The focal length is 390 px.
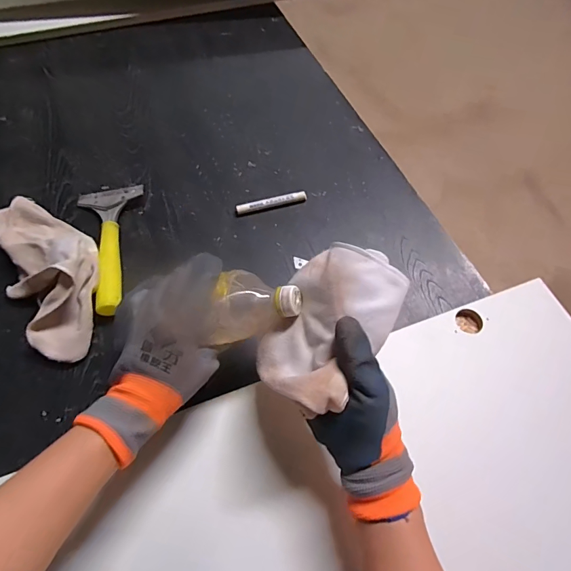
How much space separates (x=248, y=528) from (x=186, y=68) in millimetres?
797

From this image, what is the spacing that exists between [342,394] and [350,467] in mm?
65

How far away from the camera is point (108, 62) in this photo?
0.782 metres

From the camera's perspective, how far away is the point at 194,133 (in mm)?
682

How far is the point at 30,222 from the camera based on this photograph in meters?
0.560

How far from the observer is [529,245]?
1598mm

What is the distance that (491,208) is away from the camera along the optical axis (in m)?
1.685

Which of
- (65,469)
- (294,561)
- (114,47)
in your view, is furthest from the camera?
(114,47)

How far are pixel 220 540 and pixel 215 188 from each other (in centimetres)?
46.7

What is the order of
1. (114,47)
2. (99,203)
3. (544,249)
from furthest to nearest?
(544,249) > (114,47) > (99,203)

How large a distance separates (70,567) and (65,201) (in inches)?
18.65

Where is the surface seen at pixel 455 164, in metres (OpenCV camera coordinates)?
(0.770, -0.548, 1.684)

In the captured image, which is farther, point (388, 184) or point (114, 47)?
point (114, 47)

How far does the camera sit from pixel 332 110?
0.710m

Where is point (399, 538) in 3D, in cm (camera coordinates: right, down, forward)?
(8.8, 19.2, 29.5)

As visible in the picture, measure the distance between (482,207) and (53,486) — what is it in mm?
1823

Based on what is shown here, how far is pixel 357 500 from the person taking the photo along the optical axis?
0.314 m

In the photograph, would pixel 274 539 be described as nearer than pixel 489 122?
Yes

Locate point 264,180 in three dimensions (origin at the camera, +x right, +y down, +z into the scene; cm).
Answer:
(-3.3, -17.3, 62.9)

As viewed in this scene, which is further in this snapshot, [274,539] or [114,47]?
[114,47]

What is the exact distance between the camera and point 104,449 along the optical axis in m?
0.302

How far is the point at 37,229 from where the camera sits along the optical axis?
562 mm

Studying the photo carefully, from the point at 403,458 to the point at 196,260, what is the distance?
260 mm
